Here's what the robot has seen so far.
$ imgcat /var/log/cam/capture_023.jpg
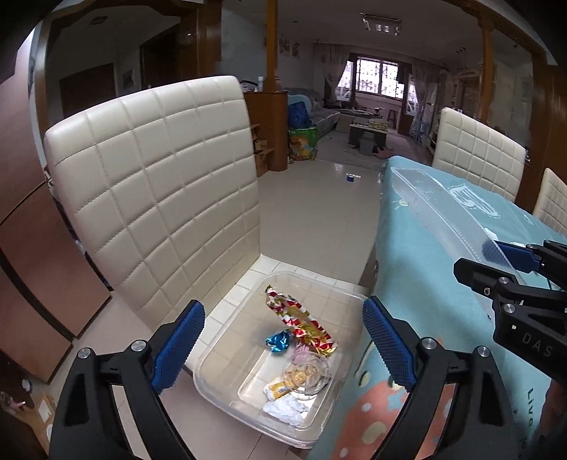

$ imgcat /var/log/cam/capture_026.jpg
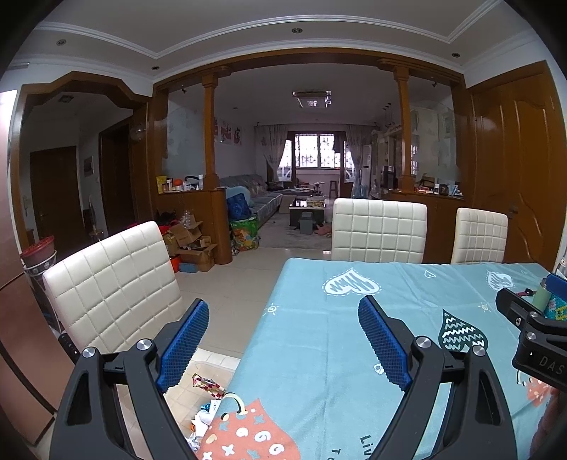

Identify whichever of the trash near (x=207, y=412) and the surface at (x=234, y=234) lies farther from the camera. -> surface at (x=234, y=234)
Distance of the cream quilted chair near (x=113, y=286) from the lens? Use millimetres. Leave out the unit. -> 404
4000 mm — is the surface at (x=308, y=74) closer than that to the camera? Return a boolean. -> True
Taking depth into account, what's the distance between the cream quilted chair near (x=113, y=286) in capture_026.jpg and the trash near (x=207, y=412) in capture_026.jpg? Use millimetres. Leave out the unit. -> 422
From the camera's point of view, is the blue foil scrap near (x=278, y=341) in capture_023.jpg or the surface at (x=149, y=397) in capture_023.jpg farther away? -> blue foil scrap near (x=278, y=341) in capture_023.jpg
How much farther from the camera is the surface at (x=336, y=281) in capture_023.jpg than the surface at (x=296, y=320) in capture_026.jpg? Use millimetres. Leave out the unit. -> 138
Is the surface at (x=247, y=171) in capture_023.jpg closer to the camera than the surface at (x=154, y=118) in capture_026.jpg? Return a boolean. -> True
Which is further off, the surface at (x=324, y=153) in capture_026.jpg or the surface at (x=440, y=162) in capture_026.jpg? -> surface at (x=324, y=153) in capture_026.jpg
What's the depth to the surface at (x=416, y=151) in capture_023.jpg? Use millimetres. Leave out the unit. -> 3367
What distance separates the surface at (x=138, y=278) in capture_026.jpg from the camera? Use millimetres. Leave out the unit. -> 484
